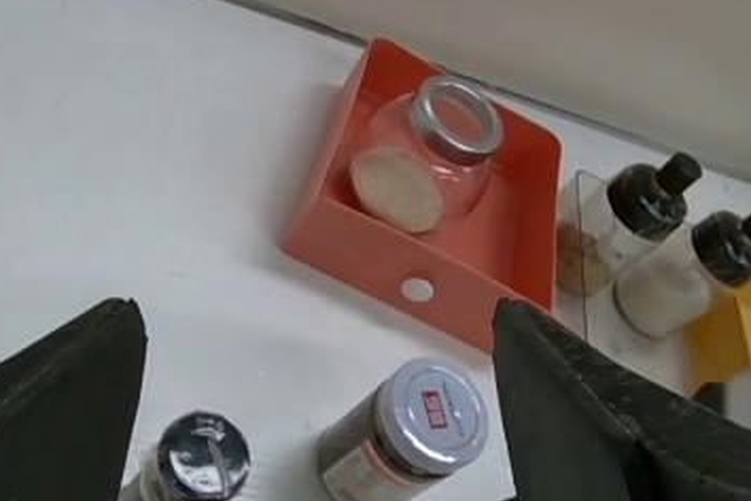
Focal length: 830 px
Q: State whether the black-capped seen at (181, 478) appears left or right of the gripper.
A: left
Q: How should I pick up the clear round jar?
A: Grip it gently and firmly around its metal-rimmed neck, since it may be glass, and lift it clear of the box's sides.
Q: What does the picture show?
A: A gripper's dark fingers reach over a white surface with several jars and bottles, one of them a clear jar lying tilted in an open red drawer-like box.
